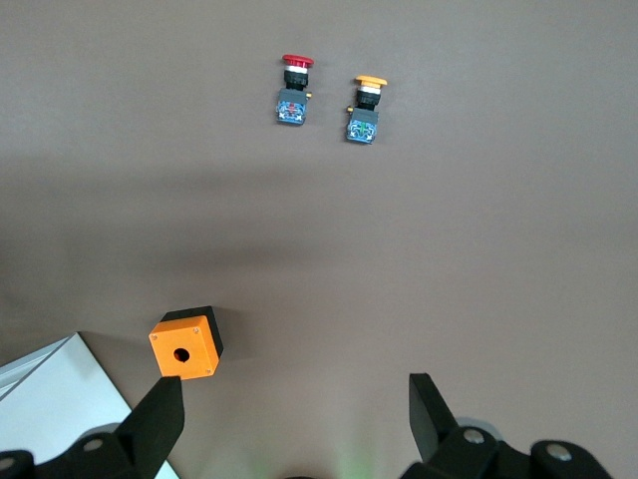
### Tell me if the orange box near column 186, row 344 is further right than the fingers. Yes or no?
no

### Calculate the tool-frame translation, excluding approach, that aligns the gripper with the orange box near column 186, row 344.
To center the orange box near column 186, row 344 on the tool axis, the gripper moves 16.6 centimeters left and 12.0 centimeters down.

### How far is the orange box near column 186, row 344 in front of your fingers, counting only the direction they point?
Depth-wise, along the approach, the orange box near column 186, row 344 lies in front of the fingers by 34.2 centimeters.

